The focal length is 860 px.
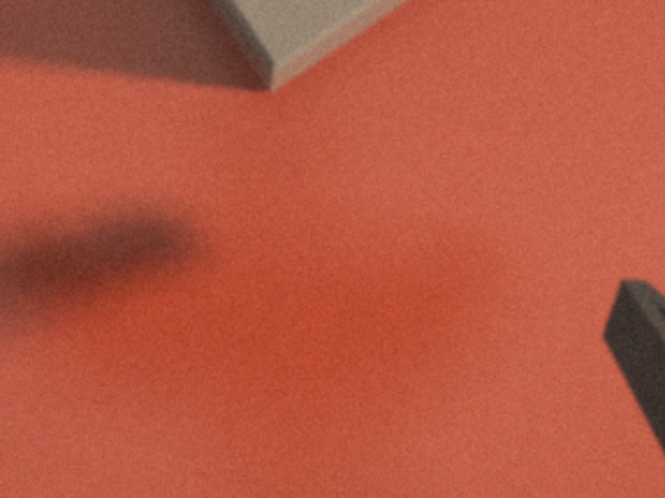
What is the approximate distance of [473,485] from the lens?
6.69 inches

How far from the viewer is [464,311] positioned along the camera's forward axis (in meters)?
0.17

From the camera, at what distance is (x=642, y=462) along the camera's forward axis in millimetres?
172

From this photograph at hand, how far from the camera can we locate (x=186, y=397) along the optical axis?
0.536 feet

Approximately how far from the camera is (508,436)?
6.67 inches

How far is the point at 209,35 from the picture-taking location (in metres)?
0.16

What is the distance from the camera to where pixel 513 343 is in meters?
0.17

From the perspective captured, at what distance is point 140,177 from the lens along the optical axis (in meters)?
0.16

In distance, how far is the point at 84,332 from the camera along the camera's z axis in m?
0.16
